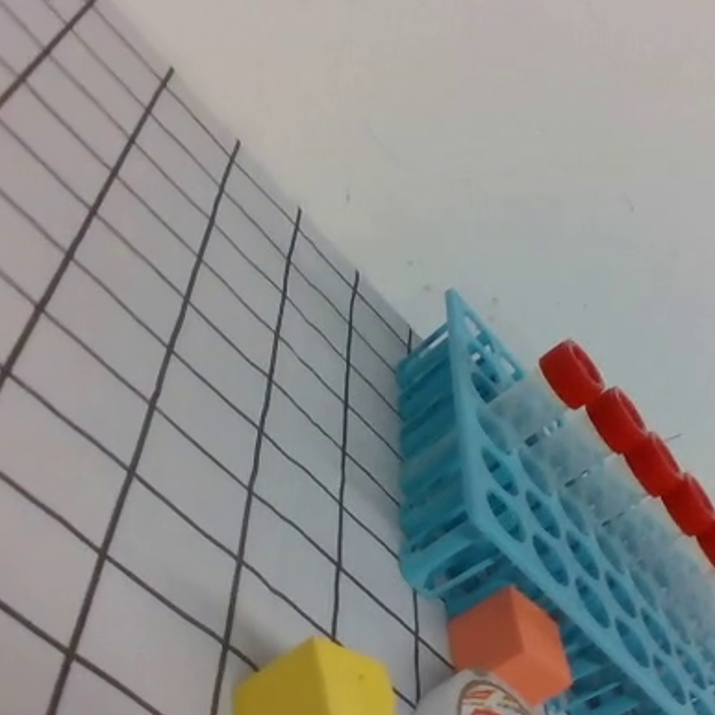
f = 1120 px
Input: To place the tape roll at the red cap near (567, 369), would a person move it down or up in the picture?
1: up
2: down
Output: 1
Input: For grasp planning: is the width of the red cap near (567, 369) more than 0.51 inches?
1: Yes
2: No
Output: 1
